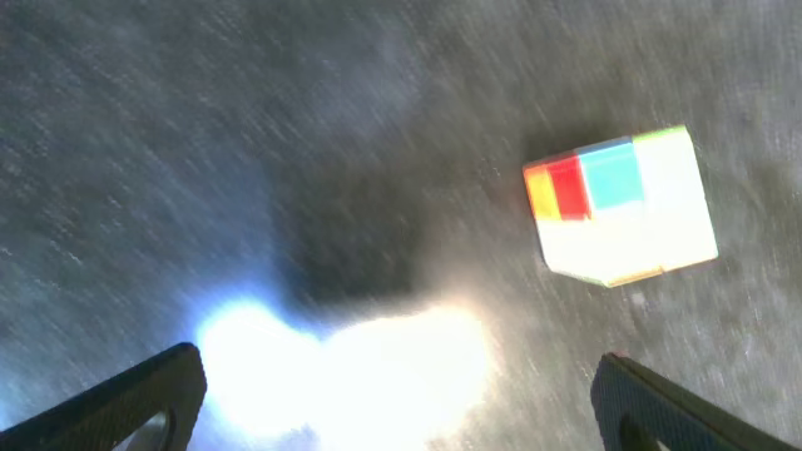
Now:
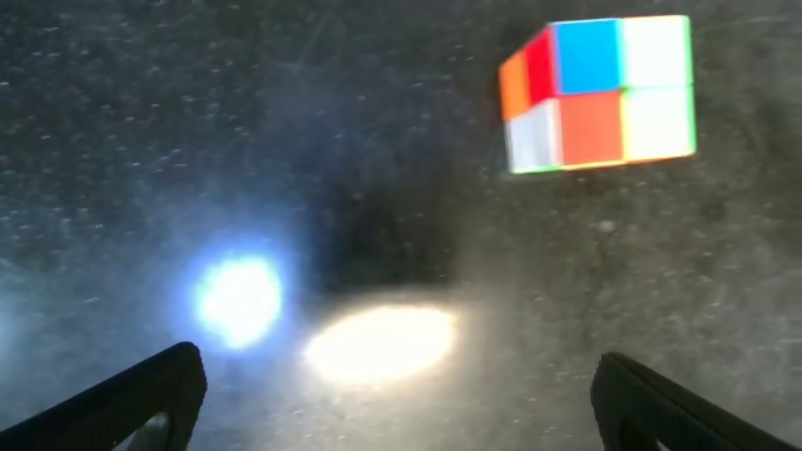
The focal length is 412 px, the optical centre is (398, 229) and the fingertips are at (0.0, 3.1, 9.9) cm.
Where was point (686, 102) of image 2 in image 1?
[704, 215]
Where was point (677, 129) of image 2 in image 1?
[700, 237]
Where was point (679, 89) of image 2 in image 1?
[697, 204]
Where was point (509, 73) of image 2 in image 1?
[537, 184]
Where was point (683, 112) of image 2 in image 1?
[703, 223]
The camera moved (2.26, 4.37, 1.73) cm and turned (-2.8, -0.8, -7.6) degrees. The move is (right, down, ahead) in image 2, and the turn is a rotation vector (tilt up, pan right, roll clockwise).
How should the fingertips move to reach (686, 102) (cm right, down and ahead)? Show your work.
Match in image 1: (704, 215)
Lens distortion: small
Corrected for the turn = (704, 215) rotated by (2.8, 0.8, 7.6) degrees = (714, 236)
Shift in y = 236 - 102 = 134 px
Pixels from centre = 236 - 229 = 7 px
Depth = (focal length * move down - pixels from centre * move ahead) / shift = (412 * 4.37 - 7 * 1.73) / 134 = (1800.44 - 12.11) / 134 = 1788.33 / 134 = 13.3 cm
Right of the camera = (x - centre x) * depth / focal length = (686 - 398) * 13.3 / 412 = 9.3 cm
Down from the camera = (y - centre y) * depth / focal length = (102 - 229) * 13.3 / 412 = -4.1 cm
Offset = (right, down, depth) - fingertips = (9.3, -4.1, 13.3) - (0.0, 3.1, 9.9) = (9.3, -7.2, 3.4) cm
Between the fingers? no
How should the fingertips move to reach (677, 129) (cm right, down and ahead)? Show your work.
Match in image 1: (700, 237)
Lens distortion: small
Corrected for the turn = (700, 237) rotated by (2.8, 0.8, 7.6) degrees = (706, 257)
Shift in y = 257 - 129 = 128 px
Pixels from centre = 257 - 229 = 28 px
Depth = (focal length * move down - pixels from centre * move ahead) / shift = (412 * 4.37 - 28 * 1.73) / 128 = (1800.44 - 48.44) / 128 = 1752 / 128 = 13.7 cm
Right of the camera = (x - centre x) * depth / focal length = (677 - 398) * 13.7 / 412 = 9.3 cm
Down from the camera = (y - centre y) * depth / focal length = (129 - 229) * 13.7 / 412 = -3.3 cm
Offset = (right, down, depth) - fingertips = (9.3, -3.3, 13.7) - (0.0, 3.1, 9.9) = (9.3, -6.4, 3.8) cm
Between the fingers? no
